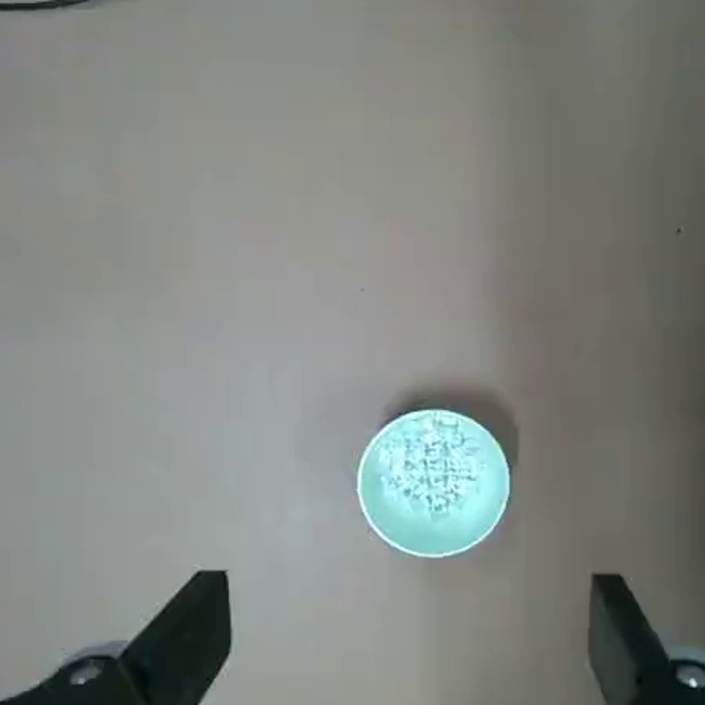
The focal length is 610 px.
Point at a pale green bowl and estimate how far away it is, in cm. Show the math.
Position in the image: (402, 521)
Endpoints: (357, 484), (510, 484)
Size in pixels = 510 − 357 = 153 px
Physical size ≈ 13.8 cm
Distance from the camera = focal length × physical size ÷ size in pixels = 610 × 13.8 ÷ 153 = 55.0 cm
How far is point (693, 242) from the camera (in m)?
0.58
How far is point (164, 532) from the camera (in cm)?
59.9
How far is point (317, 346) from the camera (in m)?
0.58
